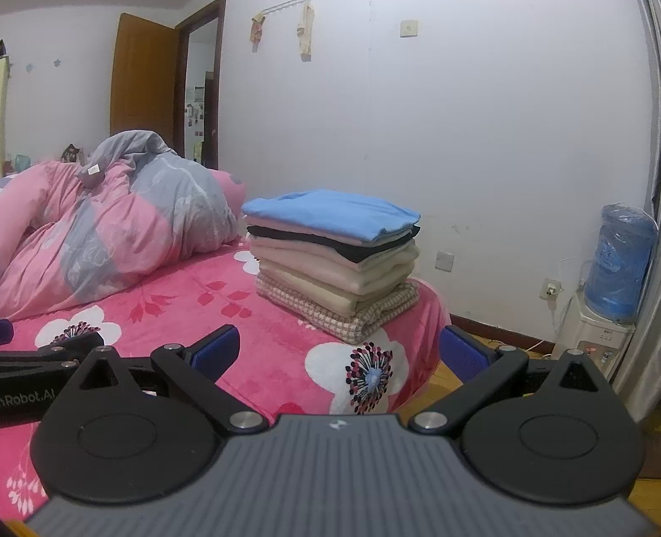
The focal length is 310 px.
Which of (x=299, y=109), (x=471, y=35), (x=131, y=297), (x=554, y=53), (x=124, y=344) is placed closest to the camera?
(x=124, y=344)

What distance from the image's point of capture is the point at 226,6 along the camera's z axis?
66.18 inches

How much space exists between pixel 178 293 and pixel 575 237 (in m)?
1.548

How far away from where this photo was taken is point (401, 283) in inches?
26.37

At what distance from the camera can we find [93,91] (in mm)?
1737

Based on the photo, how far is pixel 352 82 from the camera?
141.7cm

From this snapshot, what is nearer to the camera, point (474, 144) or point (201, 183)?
point (201, 183)

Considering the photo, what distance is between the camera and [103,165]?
758 mm

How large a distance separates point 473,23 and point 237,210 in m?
1.334

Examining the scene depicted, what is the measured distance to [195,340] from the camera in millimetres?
541

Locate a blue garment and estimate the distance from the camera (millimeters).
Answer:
(333, 213), 554 millimeters

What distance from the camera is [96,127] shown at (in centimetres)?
189.6

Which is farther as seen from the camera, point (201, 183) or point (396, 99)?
point (396, 99)

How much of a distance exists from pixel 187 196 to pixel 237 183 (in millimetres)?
265

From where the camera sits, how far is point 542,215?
1.159m

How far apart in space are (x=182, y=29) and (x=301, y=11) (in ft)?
5.425

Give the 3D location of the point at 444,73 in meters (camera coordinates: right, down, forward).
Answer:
(0.519, -0.892, 1.161)

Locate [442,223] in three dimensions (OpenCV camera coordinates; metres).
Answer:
(0.545, -0.216, 1.446)
